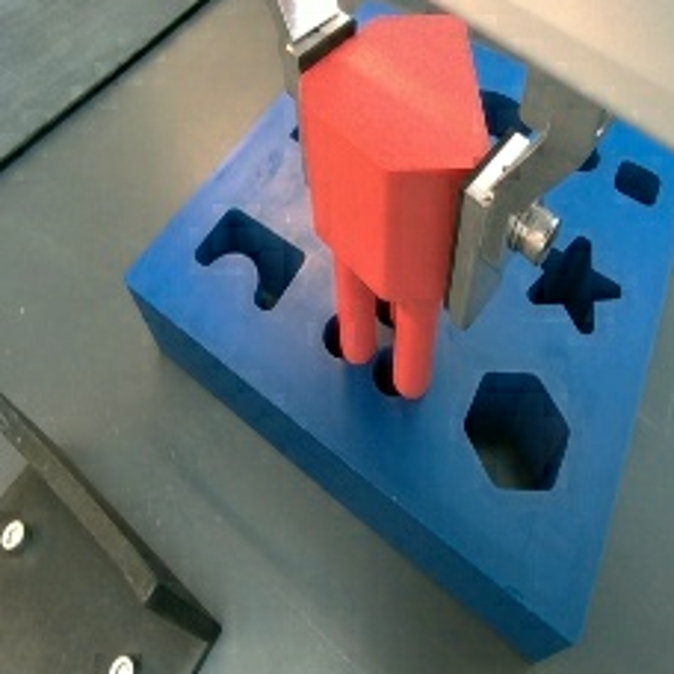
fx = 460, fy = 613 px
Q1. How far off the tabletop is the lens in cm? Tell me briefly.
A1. The camera is at 22.7 cm.

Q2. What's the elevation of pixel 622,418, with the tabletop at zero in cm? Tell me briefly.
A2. It's 5.0 cm up.

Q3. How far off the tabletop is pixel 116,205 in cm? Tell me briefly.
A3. Its height is 0.0 cm.

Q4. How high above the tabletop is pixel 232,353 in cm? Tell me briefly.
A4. Its height is 5.1 cm.

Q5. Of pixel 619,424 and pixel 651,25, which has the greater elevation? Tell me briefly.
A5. Pixel 651,25 is higher.

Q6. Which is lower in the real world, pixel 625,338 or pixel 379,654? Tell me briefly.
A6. It's pixel 379,654.

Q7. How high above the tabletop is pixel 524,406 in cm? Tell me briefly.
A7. It's 3.4 cm up.

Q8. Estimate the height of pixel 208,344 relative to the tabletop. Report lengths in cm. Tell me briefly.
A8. It's 5.1 cm up.

